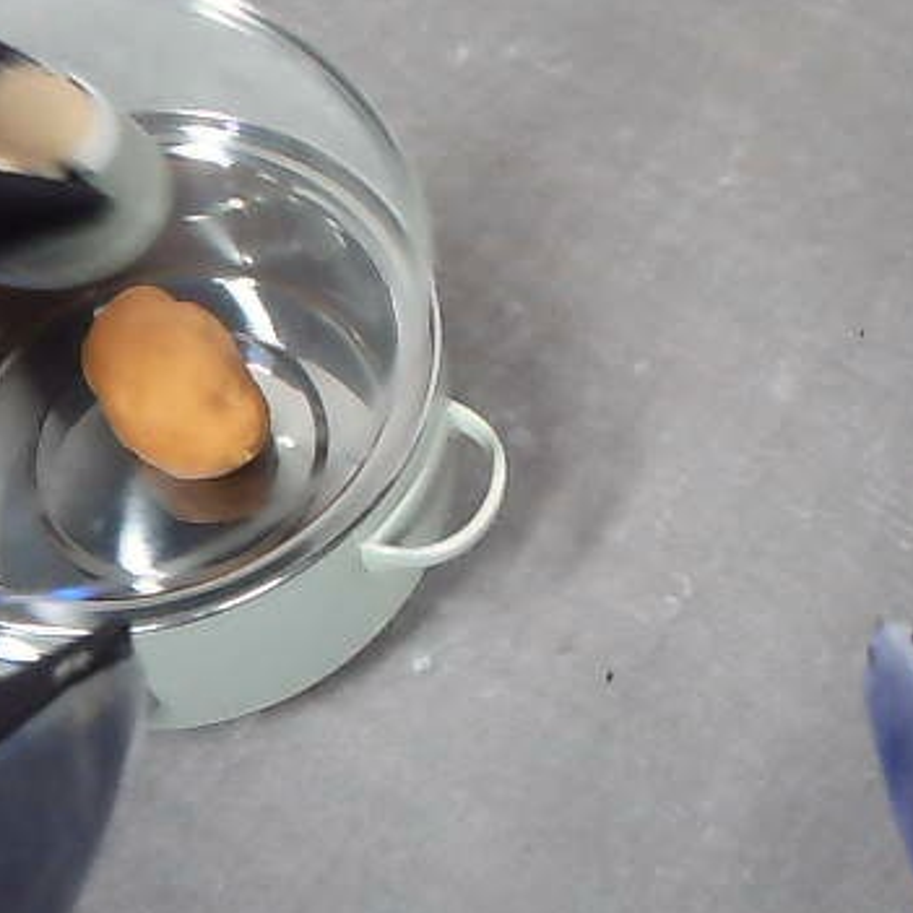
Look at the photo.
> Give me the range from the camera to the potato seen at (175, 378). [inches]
18.9in
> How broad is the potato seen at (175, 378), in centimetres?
5.9cm
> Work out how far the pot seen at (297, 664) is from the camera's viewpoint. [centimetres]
46.7cm
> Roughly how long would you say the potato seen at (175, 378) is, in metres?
0.088m
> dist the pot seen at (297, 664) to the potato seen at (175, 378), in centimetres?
12.7cm
